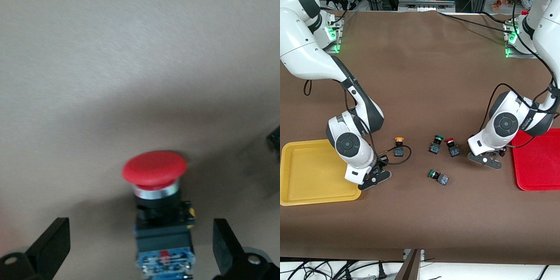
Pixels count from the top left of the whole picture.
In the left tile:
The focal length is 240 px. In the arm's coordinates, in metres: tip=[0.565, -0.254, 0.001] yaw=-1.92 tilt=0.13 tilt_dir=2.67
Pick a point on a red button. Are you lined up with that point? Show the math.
Red button: pixel (155, 170)
Spot straight below the gripper: (141, 224)
Offset right in the image ≈ 0.011 m
Offset up in the image ≈ 0.041 m
Image right, in the arm's axes = (cos(yaw), sin(yaw)) = (cos(-1.92), sin(-1.92)) = (-0.342, -0.940)
Image up, in the arm's axes = (-sin(yaw), cos(yaw)) = (0.940, -0.342)
Move = offset right * image right + offset up * image up = 0.011 * (-0.342, -0.940) + 0.041 * (0.940, -0.342) = (0.035, -0.024) m
Goal = tip + move = (0.565, -0.254) + (0.035, -0.024) = (0.600, -0.278) m
Distance to move = sqrt(0.035^2 + (-0.024)^2) = 0.042 m
Lined up (within 0.02 m)? 0.042 >= 0.02, so no
